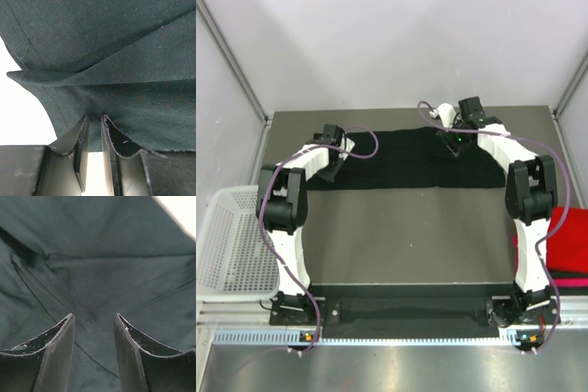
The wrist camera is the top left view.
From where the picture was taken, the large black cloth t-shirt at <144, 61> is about 0.093 m away.
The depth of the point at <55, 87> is 0.141 m.
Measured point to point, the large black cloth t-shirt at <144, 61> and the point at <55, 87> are 0.082 m apart.
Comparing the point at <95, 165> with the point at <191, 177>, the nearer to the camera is the point at <191, 177>.
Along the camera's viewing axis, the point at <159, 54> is 0.089 m out.
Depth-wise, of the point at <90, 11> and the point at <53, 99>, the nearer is the point at <90, 11>.
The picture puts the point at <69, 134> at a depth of 0.097 m.
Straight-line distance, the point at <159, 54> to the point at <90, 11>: 0.050 m.
